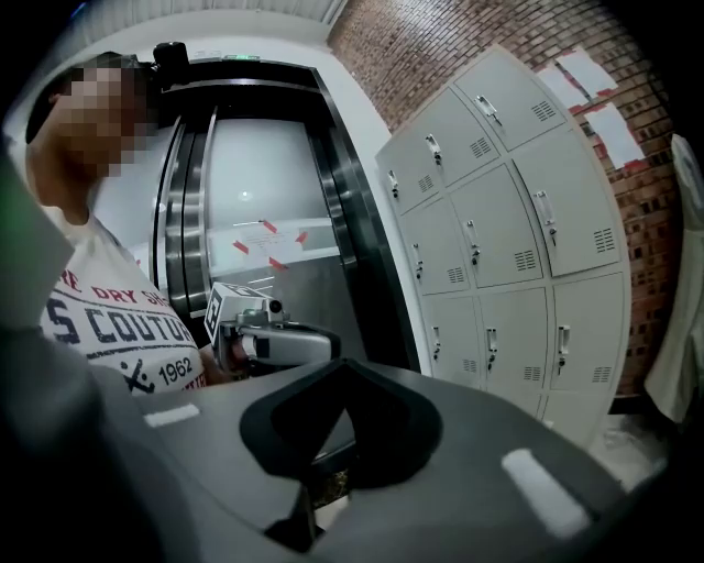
Along the viewing direction, how far away is the dark lift doorway seen at (254, 210)? (Unit: centimeters) Answer: The depth is 78.2 cm.
